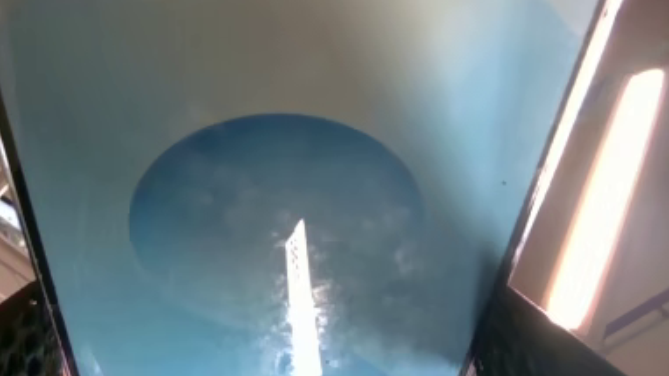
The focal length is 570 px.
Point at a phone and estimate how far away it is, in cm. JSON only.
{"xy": [288, 58], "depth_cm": 7.1}
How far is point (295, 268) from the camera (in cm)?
8.8
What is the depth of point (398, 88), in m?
0.073
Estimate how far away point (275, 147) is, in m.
0.077
